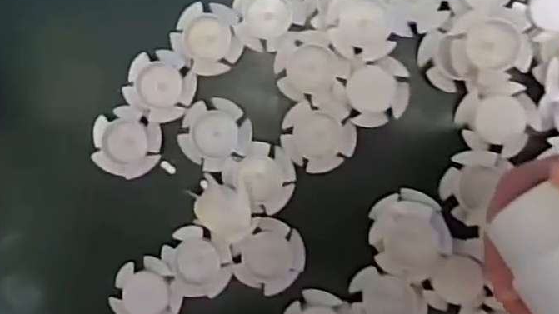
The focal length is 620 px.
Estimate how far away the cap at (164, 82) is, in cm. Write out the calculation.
Endpoints: (122, 87), (197, 87)
Physical size ≈ 4.4 cm
Apparent size = 197 - 122 = 75 px
Depth = focal length * physical size / apparent size = 620 * 4.4 / 75 = 36.4 cm
